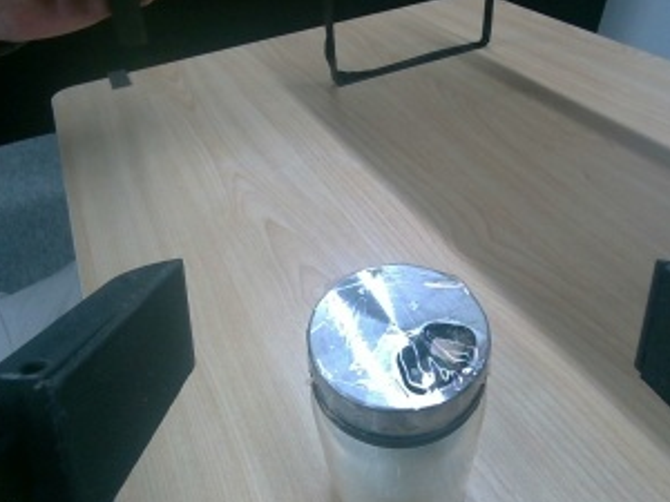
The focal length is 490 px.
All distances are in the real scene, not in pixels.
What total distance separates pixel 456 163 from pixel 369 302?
297mm

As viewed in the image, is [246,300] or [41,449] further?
[246,300]

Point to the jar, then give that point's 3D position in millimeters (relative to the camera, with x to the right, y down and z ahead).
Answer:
(398,398), at (18, 42, 139)

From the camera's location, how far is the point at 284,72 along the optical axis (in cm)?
60.5

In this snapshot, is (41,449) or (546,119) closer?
(41,449)

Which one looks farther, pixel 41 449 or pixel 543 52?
pixel 543 52

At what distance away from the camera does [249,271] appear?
345 millimetres

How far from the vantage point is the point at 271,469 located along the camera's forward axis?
239 mm

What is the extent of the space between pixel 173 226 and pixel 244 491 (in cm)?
22.5

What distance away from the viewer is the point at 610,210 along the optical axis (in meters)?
0.362

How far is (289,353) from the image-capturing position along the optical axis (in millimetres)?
289

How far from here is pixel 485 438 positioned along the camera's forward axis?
0.239 metres

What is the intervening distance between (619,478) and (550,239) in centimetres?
17.2

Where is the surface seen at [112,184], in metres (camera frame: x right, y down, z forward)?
(-0.196, -0.060, 0.444)

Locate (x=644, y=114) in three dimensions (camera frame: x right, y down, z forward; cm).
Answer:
(31.5, -13.9, 46.8)

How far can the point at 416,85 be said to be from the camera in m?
0.553

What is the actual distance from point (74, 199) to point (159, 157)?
0.276 feet

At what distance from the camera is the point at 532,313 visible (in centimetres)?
29.4
